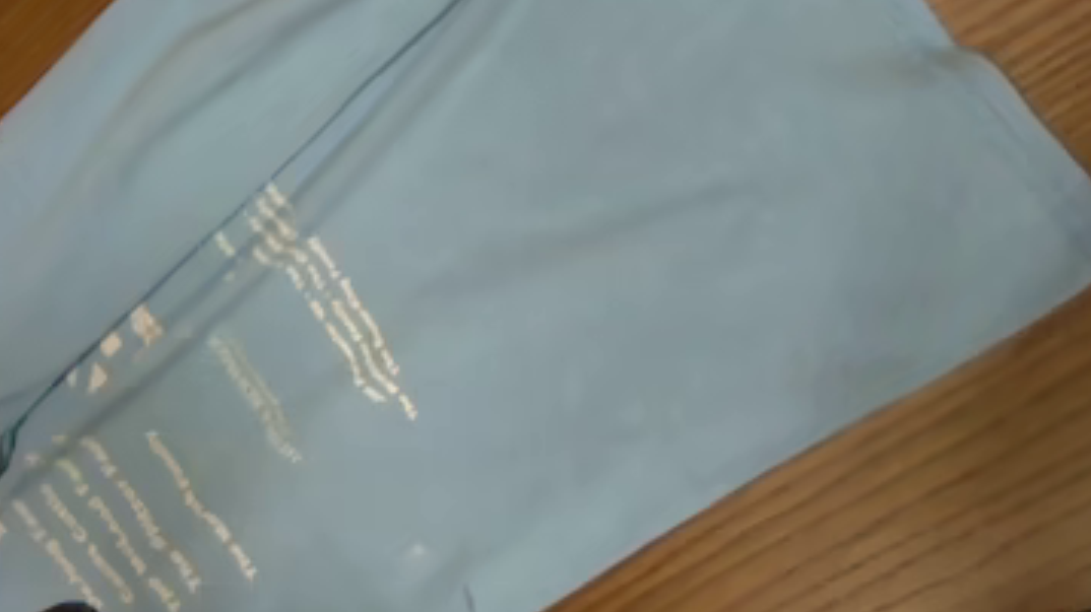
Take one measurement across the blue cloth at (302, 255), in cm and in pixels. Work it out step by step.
Actual size ≈ 32.5 cm
Opposite edges: (110, 9), (565, 593)
Apparent size = √((565 - 110)² + (593 - 9)²) = 740 px
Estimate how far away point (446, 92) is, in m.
0.395
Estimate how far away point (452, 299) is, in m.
0.408
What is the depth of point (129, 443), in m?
0.472
